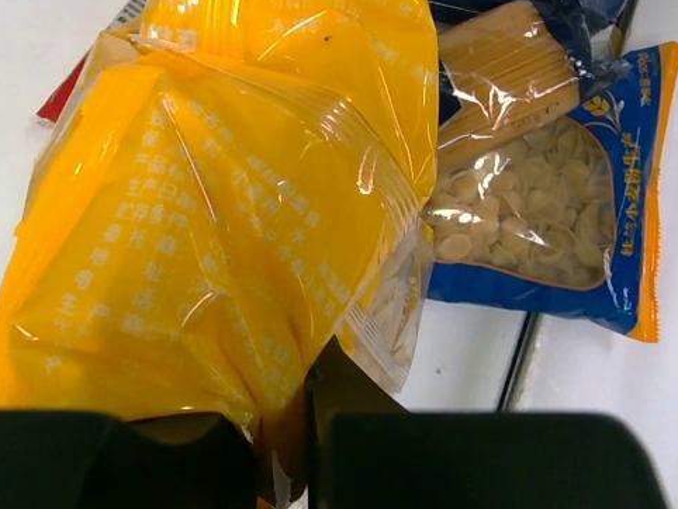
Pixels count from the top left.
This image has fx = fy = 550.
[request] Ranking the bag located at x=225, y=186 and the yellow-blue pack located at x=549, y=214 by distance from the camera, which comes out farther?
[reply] The yellow-blue pack.
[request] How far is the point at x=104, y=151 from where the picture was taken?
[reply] Roughly 9.1 centimetres.
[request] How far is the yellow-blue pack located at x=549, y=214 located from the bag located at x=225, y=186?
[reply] Roughly 29.7 centimetres.
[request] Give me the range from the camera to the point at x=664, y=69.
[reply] Roughly 35.1 centimetres.
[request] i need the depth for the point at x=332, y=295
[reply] Roughly 9.9 centimetres.
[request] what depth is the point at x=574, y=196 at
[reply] Roughly 34.9 centimetres.
